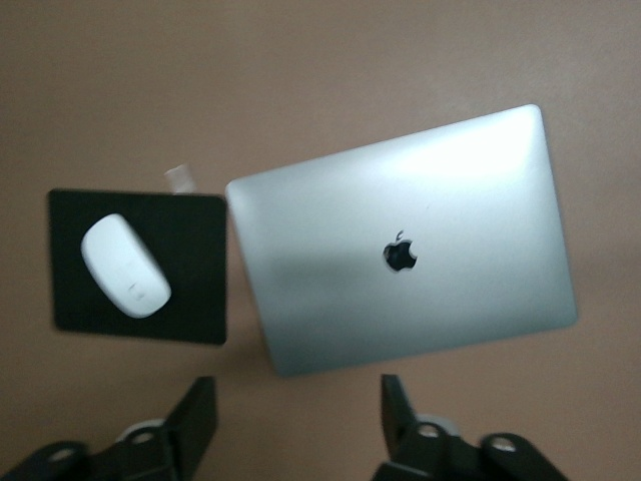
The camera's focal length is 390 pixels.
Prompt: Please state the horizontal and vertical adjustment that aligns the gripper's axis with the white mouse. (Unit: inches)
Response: Approximately 8.0 in left and 1.0 in up.

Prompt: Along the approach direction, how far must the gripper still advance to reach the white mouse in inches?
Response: Something like 9.3 in.

